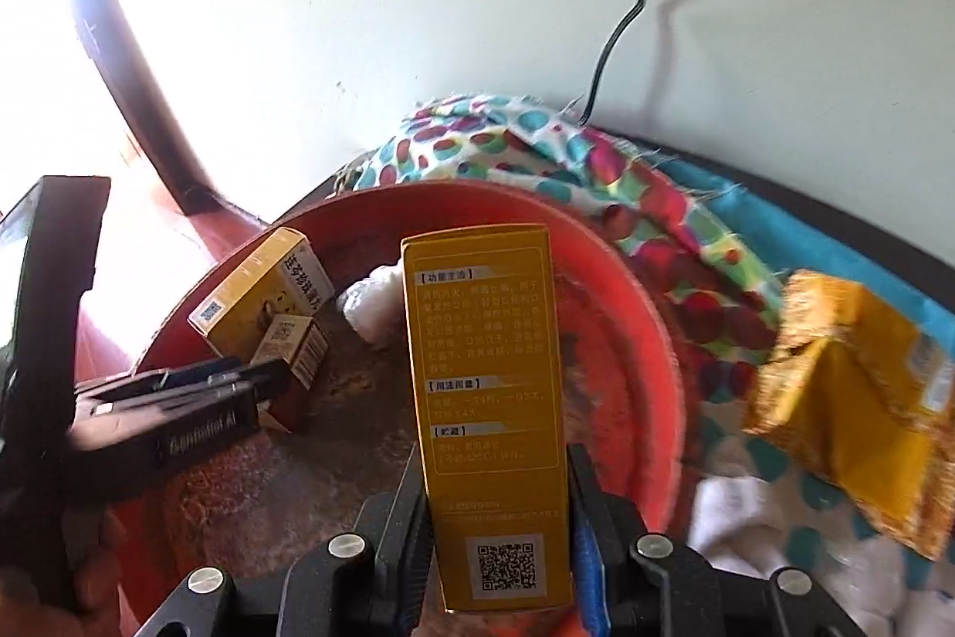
(1) When you look at this photo, can you tell me which of the two, the tall yellow box or the yellow snack packet, is positioned farther away from the camera that took it?
(a) the tall yellow box
(b) the yellow snack packet
Solution: b
(2) What distance is the tray from the camera at?
(a) 103 mm
(b) 234 mm
(c) 155 mm
(d) 352 mm
Solution: b
(3) The tall yellow box: how wide?
(a) 133 mm
(b) 283 mm
(c) 29 mm
(d) 62 mm
Solution: c
